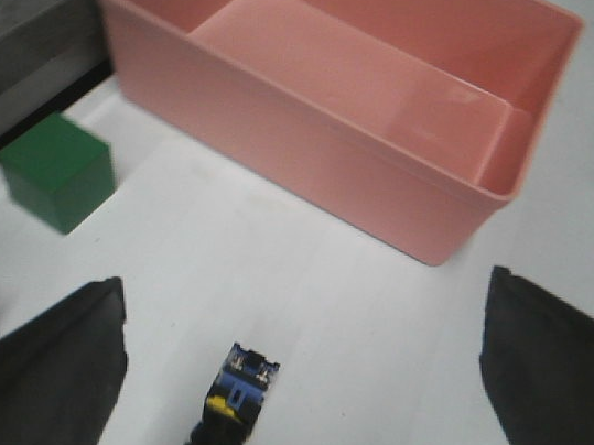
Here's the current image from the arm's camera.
Hey, which is nearer the camera, the spot at (316, 234) or the button at (233, 406)?
(a) the spot at (316, 234) (b) the button at (233, 406)
(b)
hey which is further back, the spot at (483, 149) or the spot at (405, 216)
(a) the spot at (405, 216) (b) the spot at (483, 149)
(b)
What's farther from the viewpoint: the spot at (341, 110) or the spot at (266, 242)?
(a) the spot at (341, 110) (b) the spot at (266, 242)
(a)
Please give distance of the button at (233, 406) from the spot at (341, 110).
(a) 28 inches (b) 44 inches (c) 17 inches (d) 11 inches
(d)
how far is it the spot at (483, 149) to the spot at (176, 343)
(a) 8 inches (b) 12 inches (c) 5 inches (d) 19 inches
(b)
So how far away from us is the spot at (175, 153) in this picture?
(a) 16 inches (b) 9 inches
(a)
I'm wondering how far the spot at (316, 234) is from the spot at (175, 153).
(a) 11 inches (b) 5 inches
(b)
